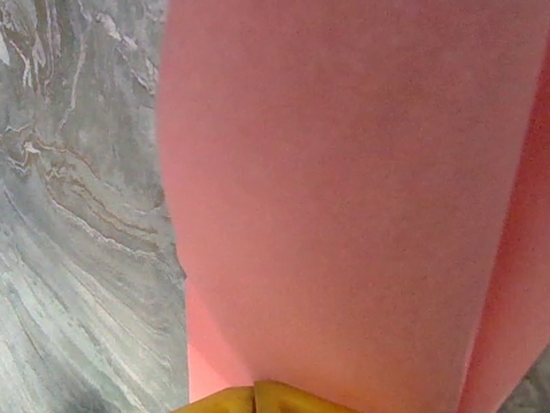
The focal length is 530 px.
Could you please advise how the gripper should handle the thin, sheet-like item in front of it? Please grip it gently near an edge and move it slowly so that it doesn't crease or tear.
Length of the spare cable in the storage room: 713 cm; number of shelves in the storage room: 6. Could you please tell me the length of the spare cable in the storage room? The spare cable in the storage room is 713 cm long.
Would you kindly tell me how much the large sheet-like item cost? Sorry, the photo can't show its price.
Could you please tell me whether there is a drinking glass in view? No, there isn't.
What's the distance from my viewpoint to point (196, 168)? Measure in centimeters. 9.3 cm
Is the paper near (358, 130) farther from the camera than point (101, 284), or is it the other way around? point (101, 284)
